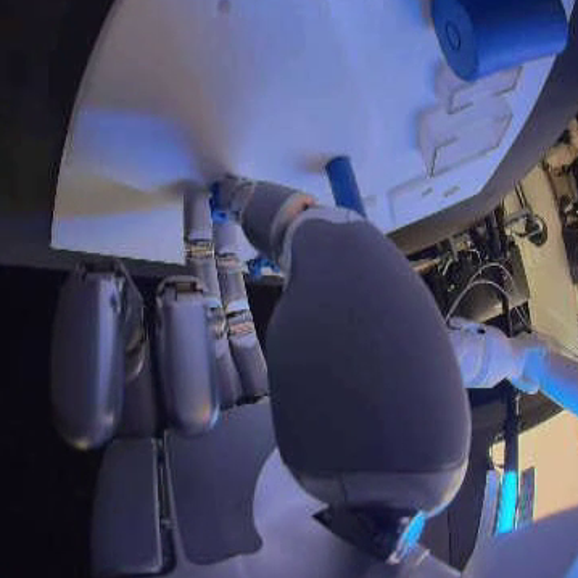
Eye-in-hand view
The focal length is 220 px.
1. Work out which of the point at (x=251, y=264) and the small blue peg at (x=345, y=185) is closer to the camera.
the small blue peg at (x=345, y=185)
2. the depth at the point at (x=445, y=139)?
108mm
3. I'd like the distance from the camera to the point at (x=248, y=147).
106mm
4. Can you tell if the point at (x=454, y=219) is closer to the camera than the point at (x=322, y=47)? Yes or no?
no
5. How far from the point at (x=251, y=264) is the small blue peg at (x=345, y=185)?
193mm
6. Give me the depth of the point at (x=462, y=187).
227mm
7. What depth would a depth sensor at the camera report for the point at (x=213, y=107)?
78mm
